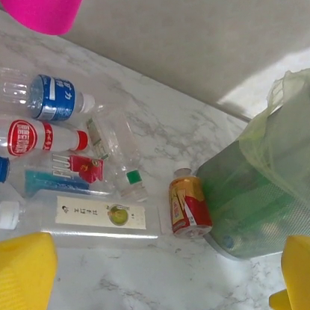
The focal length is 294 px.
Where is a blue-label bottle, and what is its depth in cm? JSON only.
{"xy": [51, 95], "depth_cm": 40.4}
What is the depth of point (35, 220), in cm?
32.1
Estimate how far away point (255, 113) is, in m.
0.902
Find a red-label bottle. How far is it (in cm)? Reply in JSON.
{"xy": [19, 137], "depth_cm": 35.3}
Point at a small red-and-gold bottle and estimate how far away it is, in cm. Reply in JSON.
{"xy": [190, 205], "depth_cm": 48.0}
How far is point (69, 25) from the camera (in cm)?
35.4
